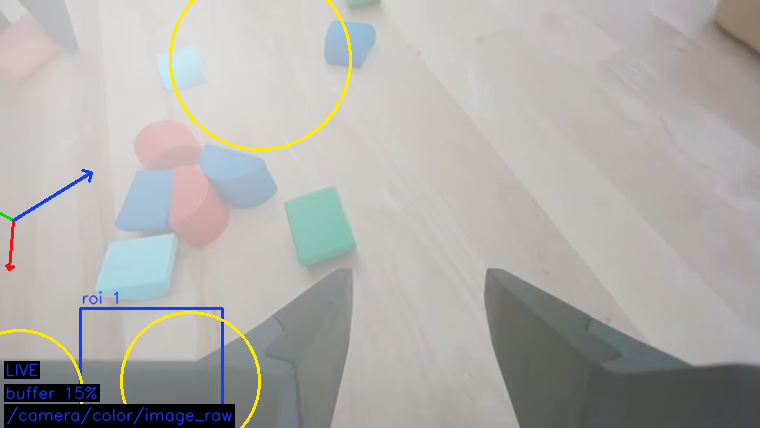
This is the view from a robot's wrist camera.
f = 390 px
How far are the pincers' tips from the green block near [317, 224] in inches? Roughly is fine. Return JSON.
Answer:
{"answer_in": 4}
